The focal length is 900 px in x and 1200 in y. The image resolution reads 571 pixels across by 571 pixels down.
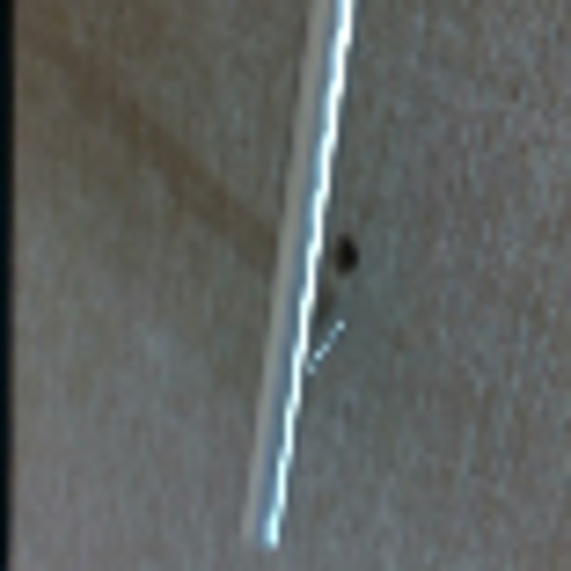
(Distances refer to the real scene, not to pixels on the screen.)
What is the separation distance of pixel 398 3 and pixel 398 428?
81 millimetres

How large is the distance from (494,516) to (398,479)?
0.025 meters

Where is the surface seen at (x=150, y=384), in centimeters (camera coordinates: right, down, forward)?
(-3.9, 2.2, 26.0)

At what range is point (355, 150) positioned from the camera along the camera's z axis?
22.0cm

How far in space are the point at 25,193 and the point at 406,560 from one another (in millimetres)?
132

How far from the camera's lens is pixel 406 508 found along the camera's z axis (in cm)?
24.2

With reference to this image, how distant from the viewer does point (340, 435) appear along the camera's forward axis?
24.3 centimetres

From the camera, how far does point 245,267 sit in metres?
0.239

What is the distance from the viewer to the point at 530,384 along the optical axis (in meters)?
0.222

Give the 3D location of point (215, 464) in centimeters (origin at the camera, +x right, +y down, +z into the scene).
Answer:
(-2.0, 3.9, 26.0)

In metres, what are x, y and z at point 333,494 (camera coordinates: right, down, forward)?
(0.013, 0.043, 0.249)

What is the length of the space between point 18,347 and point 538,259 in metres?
0.154

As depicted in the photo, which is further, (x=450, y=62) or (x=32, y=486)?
(x=32, y=486)

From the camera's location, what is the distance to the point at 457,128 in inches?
8.31

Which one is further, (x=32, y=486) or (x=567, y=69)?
(x=32, y=486)

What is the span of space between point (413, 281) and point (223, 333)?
0.054 metres

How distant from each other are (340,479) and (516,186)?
0.251 ft

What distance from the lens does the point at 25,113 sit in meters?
0.250

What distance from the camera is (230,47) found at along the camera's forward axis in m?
0.224

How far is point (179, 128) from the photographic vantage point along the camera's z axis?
0.769 feet
